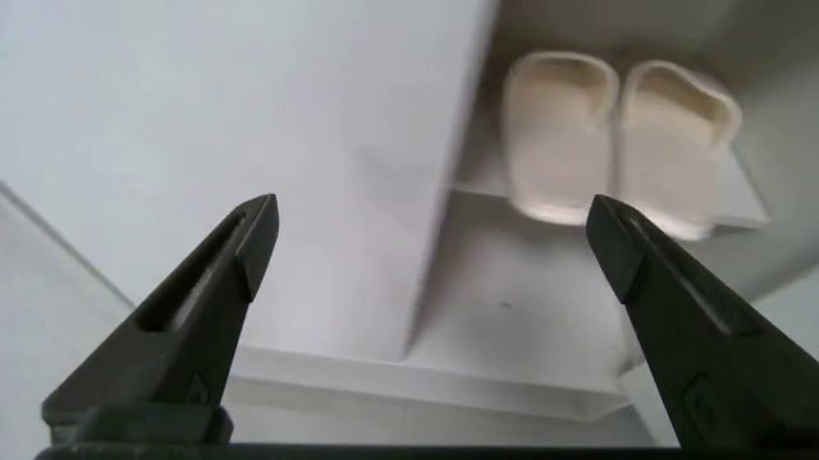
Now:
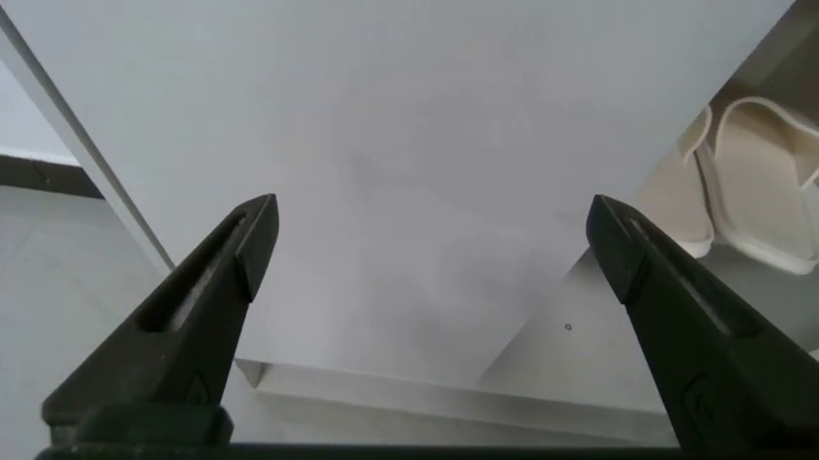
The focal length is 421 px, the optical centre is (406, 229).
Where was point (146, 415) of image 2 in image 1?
on the gripper
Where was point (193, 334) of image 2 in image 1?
on the gripper
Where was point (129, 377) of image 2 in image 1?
on the gripper
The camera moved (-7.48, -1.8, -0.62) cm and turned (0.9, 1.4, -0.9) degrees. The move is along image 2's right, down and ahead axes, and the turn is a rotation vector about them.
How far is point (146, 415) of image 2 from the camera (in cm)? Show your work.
In image 1: it moves with the camera, so can't triangulate
Estimated depth ≈ 5.8 cm
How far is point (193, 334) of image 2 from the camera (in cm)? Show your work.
In image 1: it moves with the camera, so can't triangulate
Estimated depth ≈ 7.6 cm
